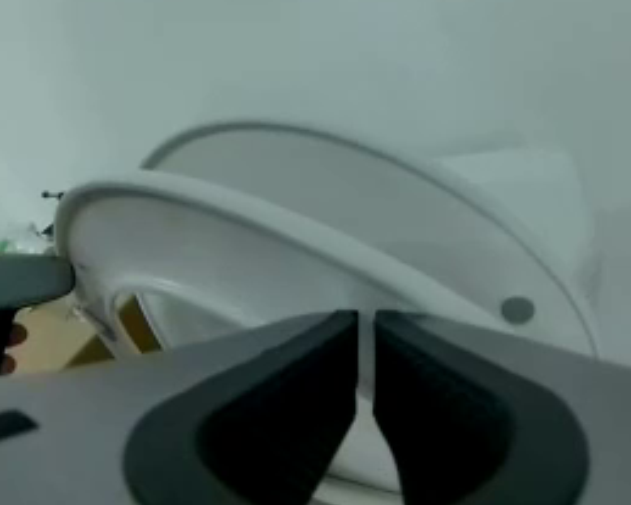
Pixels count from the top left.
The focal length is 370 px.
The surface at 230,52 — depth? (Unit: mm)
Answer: 379 mm
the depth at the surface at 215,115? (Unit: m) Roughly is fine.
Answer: 0.45 m
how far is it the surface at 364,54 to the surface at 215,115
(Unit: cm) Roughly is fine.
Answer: 23 cm
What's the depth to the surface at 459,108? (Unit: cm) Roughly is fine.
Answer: 31 cm
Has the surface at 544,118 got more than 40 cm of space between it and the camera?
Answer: no
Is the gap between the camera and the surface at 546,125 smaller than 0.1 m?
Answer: no
